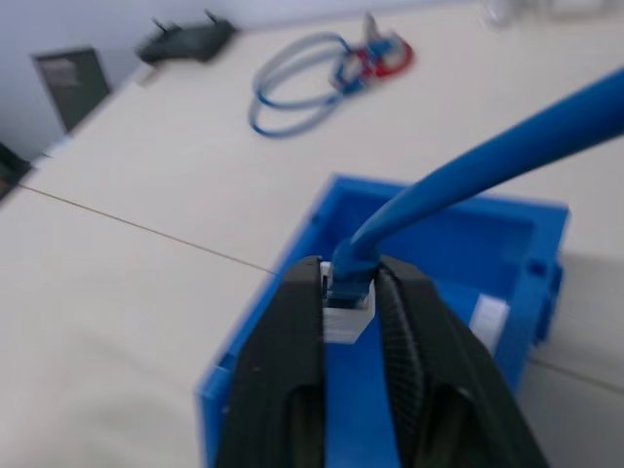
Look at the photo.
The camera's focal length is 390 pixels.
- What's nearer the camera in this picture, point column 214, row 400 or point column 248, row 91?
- point column 214, row 400
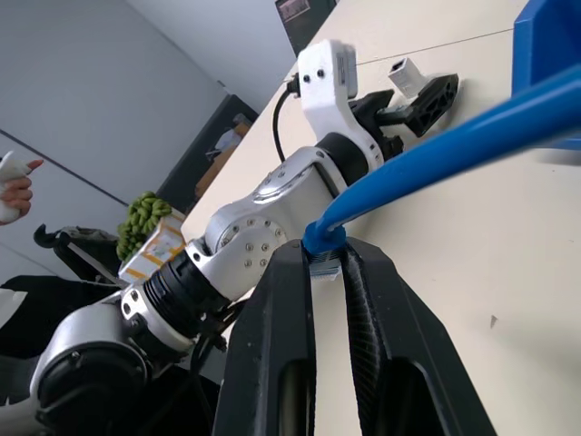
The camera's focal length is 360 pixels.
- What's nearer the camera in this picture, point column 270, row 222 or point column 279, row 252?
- point column 279, row 252
